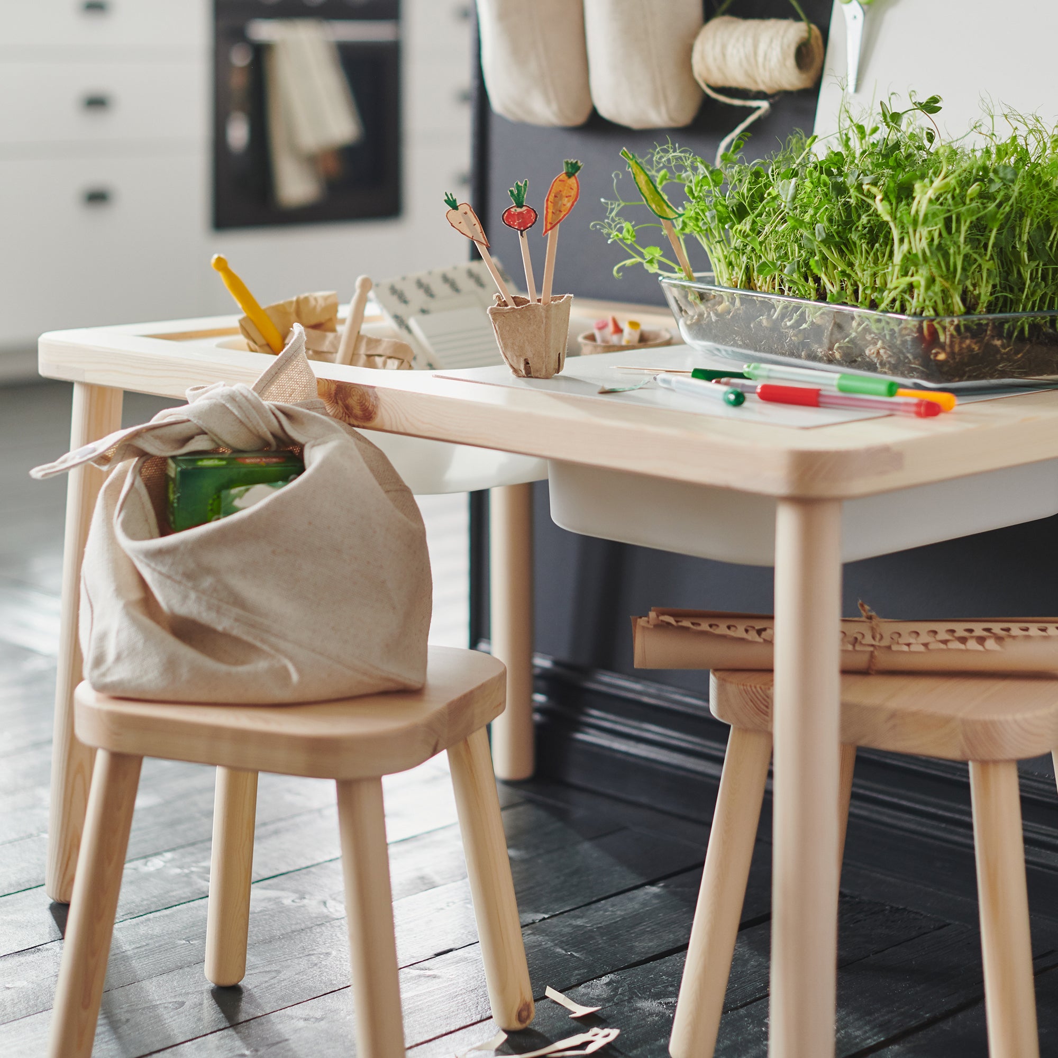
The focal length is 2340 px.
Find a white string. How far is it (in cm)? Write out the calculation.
Pixel: (755, 62)
Edge pixels: (695, 79), (822, 41)
Apparent size = sqrt((822 - 695)^2 + (79 - 41)^2) = 133 px
True size: about 13.0 cm
Distance = focal length * true size / apparent size = 2340 * 13.0 / 133 = 228.7 cm
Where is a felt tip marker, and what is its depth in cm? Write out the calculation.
Pixel: (847, 401)
Edge pixels: (756, 392), (938, 409)
Apparent size = sqrt((938 - 756)^2 + (409 - 392)^2) = 183 px
True size: about 13.8 cm
Distance = focal length * true size / apparent size = 2340 * 13.8 / 183 = 176.5 cm
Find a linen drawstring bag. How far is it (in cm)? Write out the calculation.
Pixel: (253, 563)
Edge pixels: (84, 550), (427, 569)
Apparent size = sqrt((427 - 84)^2 + (569 - 550)^2) = 344 px
True size: about 25.8 cm
Distance = focal length * true size / apparent size = 2340 * 25.8 / 344 = 175.5 cm
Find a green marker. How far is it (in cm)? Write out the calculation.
Pixel: (821, 379)
Edge pixels: (728, 372), (899, 387)
Apparent size = sqrt((899 - 728)^2 + (387 - 372)^2) = 172 px
True size: about 13.3 cm
Distance = focal length * true size / apparent size = 2340 * 13.3 / 172 = 180.9 cm
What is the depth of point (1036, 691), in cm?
180.4
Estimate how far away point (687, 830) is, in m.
2.526
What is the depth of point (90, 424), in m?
2.188
